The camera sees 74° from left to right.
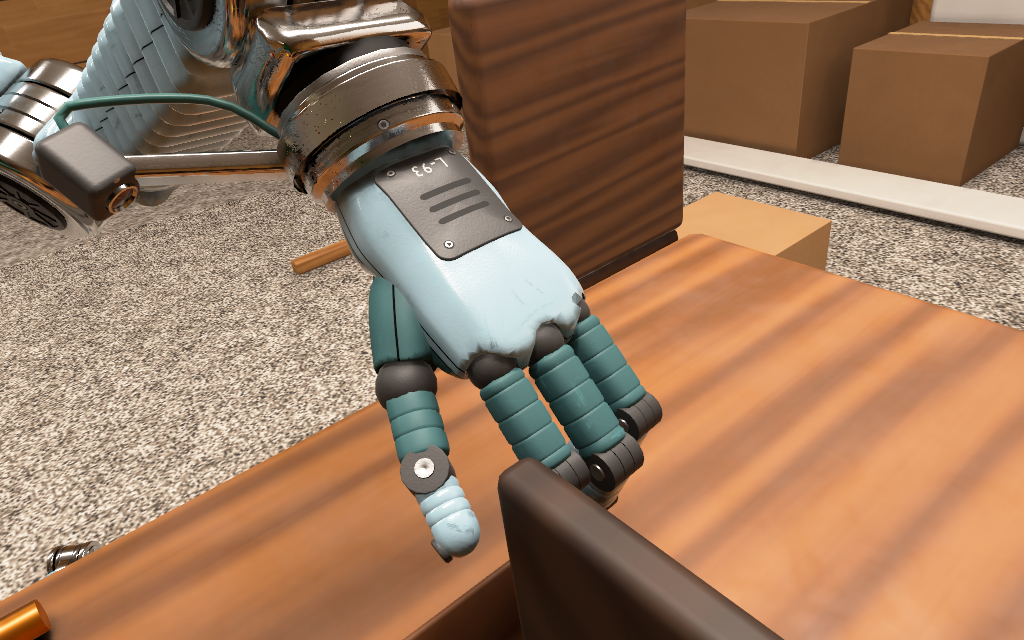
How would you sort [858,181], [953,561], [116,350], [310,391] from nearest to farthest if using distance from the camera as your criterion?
[953,561] → [310,391] → [116,350] → [858,181]

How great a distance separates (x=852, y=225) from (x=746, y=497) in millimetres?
2233

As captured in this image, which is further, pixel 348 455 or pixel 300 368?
pixel 300 368

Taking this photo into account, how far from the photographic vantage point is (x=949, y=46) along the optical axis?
2.372m

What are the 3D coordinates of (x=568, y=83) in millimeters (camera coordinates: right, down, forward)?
(81, -340, 986)

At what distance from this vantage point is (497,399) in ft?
0.642

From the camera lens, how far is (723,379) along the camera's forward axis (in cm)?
42.1

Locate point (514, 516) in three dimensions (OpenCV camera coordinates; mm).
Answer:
(1, 54, 187)

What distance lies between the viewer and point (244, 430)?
1.703 m

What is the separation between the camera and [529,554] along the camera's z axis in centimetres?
18.9

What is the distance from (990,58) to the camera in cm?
221.6

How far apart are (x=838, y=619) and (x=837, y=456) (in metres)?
0.099

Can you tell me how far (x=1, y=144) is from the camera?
41.9 cm

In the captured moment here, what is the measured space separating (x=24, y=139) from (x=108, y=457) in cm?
149.2

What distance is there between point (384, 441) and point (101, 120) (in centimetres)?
22.8

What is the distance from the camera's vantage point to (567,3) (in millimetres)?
936

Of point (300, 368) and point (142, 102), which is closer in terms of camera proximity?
point (142, 102)

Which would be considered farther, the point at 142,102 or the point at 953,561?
the point at 953,561

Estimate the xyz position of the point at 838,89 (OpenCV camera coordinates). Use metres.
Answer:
(1.334, -0.941, 2.800)

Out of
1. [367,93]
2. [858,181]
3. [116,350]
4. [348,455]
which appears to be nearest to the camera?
[367,93]

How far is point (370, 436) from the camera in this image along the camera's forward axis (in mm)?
412

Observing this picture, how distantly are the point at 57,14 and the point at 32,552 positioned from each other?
12.687 ft

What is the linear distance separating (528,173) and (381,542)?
73.5cm
